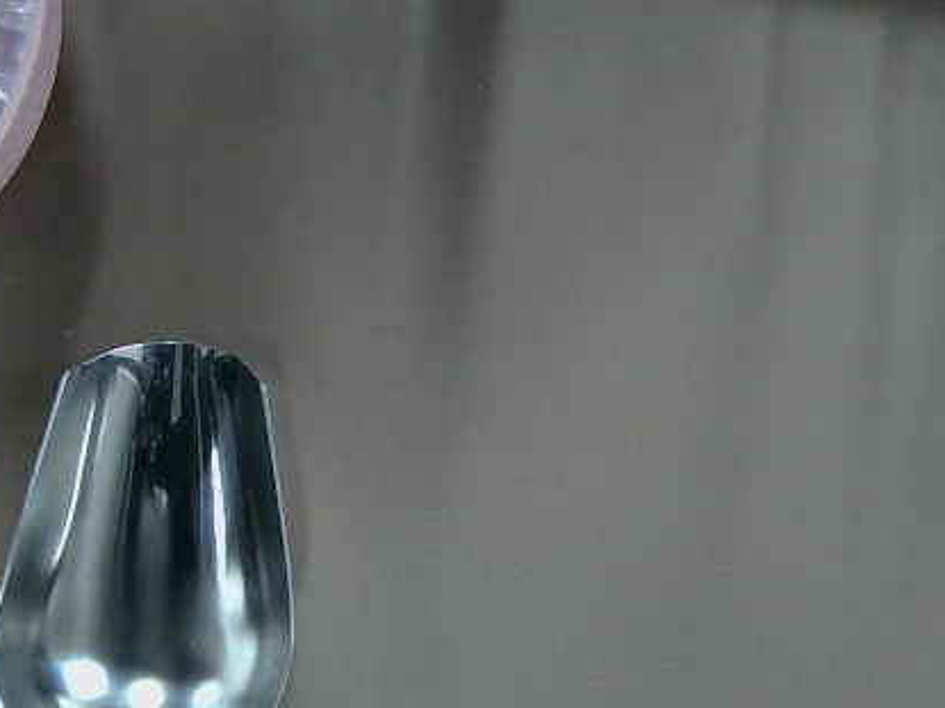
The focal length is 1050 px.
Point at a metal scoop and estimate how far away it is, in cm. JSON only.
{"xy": [144, 611], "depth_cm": 35.2}
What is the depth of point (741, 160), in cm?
38.7
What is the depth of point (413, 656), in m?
0.385
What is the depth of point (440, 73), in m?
0.384
